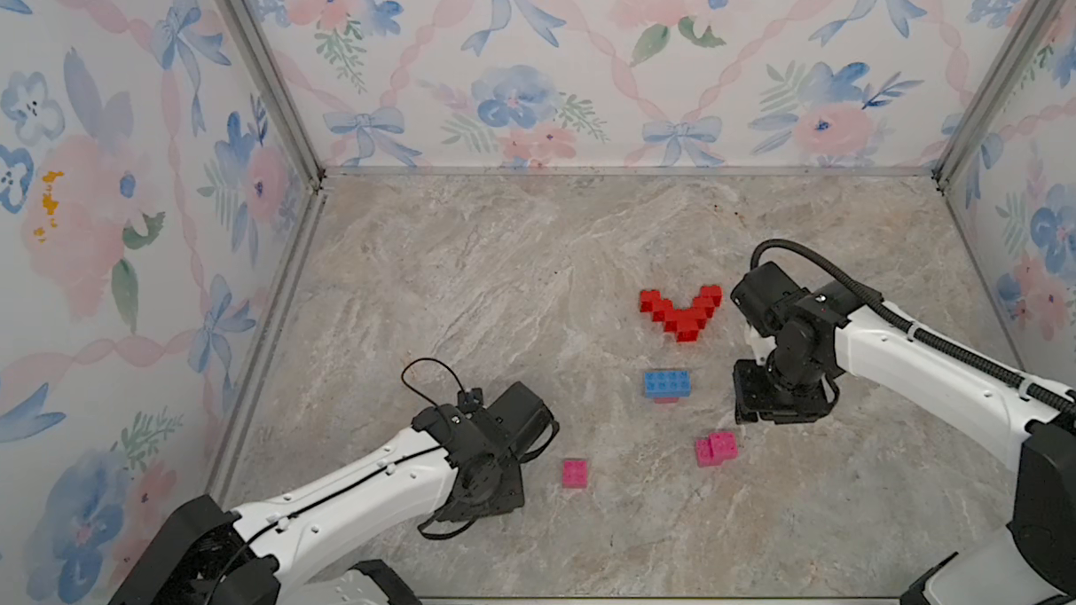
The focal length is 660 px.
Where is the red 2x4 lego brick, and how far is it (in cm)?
(677, 318), 100.9 cm
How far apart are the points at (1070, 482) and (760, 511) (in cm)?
47.0
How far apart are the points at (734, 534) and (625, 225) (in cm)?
52.4
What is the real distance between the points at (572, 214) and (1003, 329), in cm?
73.4
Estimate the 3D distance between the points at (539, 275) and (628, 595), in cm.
48.9
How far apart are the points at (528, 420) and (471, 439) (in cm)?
9.5
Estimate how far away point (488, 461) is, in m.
0.612
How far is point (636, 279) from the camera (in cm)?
108.1
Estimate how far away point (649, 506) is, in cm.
85.9
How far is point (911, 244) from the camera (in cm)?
113.0
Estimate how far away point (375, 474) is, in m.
0.533
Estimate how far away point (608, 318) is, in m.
1.036
